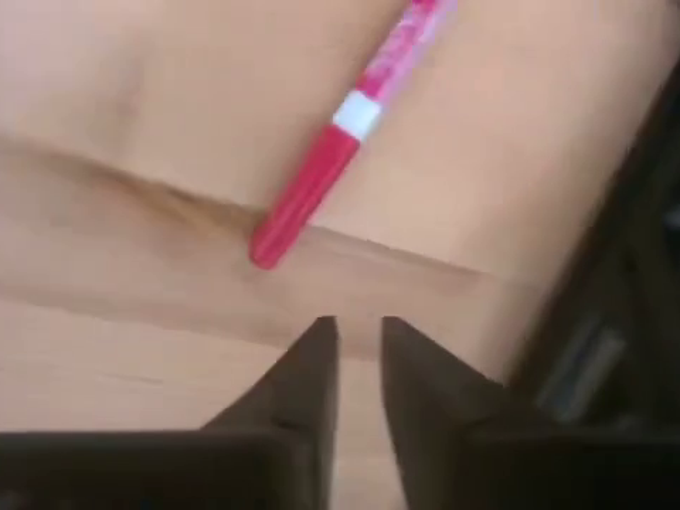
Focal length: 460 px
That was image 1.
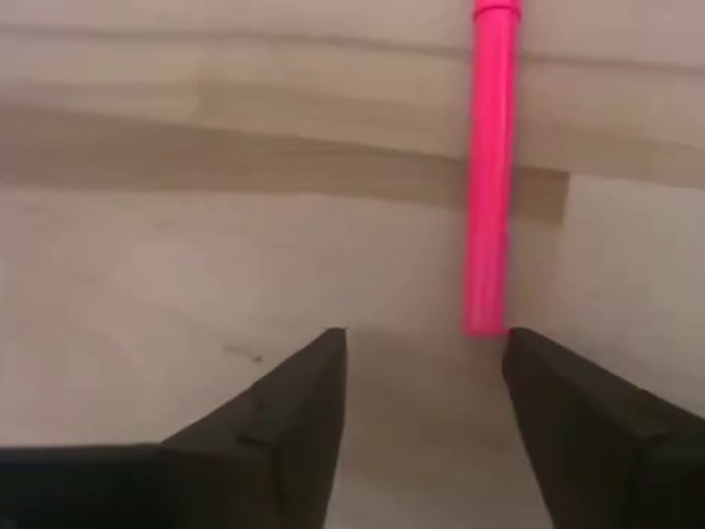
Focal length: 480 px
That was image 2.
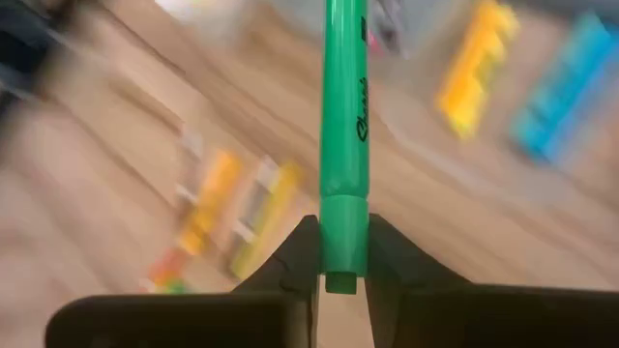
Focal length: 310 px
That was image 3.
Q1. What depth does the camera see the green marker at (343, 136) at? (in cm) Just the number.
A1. 10.4

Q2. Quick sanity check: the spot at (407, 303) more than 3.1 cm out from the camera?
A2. Yes.

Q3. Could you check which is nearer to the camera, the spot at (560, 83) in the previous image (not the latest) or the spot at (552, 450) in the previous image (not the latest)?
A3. spot at (552, 450) in the previous image (not the latest)

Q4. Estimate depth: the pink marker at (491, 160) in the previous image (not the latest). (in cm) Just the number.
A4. 10.4

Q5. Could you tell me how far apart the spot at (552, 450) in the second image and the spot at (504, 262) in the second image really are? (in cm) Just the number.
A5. 4.0

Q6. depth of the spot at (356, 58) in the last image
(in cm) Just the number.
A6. 11.7

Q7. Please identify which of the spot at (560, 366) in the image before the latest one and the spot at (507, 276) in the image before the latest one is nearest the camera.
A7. spot at (560, 366) in the image before the latest one

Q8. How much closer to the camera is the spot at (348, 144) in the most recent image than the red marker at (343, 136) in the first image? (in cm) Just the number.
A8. 2.9

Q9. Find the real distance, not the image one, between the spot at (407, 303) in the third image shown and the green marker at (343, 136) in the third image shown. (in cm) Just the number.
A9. 5.8

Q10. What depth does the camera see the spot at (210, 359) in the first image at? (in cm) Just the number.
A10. 15.3

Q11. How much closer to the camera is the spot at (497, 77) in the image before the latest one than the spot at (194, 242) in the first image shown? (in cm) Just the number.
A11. 3.2

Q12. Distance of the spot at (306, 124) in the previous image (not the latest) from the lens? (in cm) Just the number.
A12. 12.4

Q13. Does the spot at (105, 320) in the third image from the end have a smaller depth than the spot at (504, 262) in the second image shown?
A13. No.

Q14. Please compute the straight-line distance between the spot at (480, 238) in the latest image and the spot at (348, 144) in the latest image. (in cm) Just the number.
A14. 23.6

